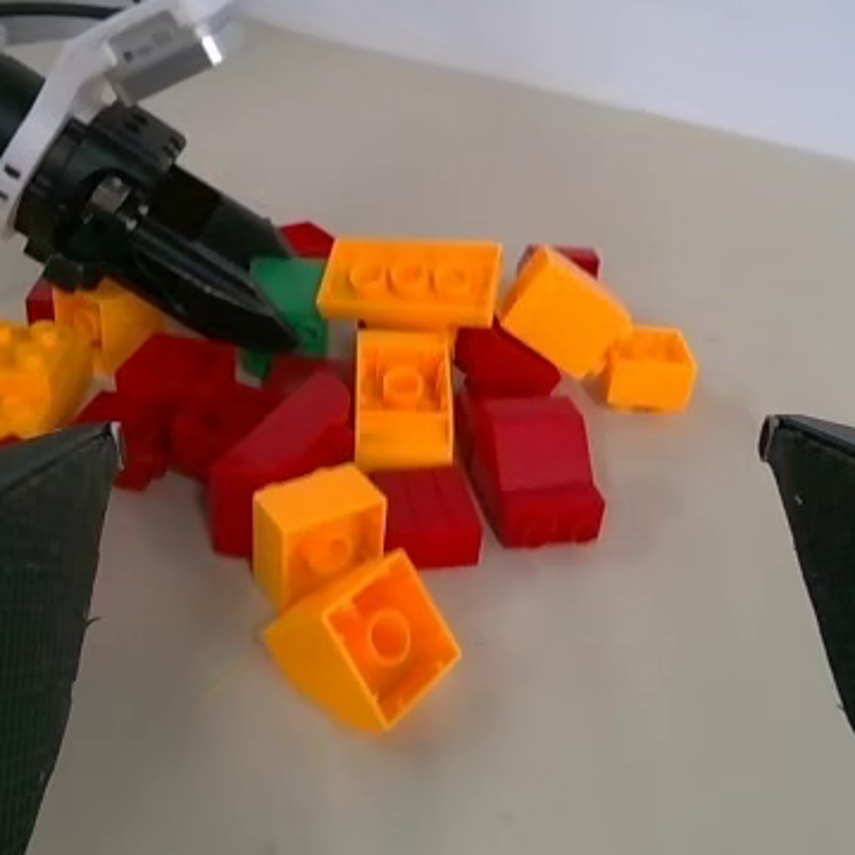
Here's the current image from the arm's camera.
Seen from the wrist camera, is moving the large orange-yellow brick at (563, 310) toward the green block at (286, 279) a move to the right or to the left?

Left.

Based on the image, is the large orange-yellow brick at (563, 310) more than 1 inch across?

Yes.

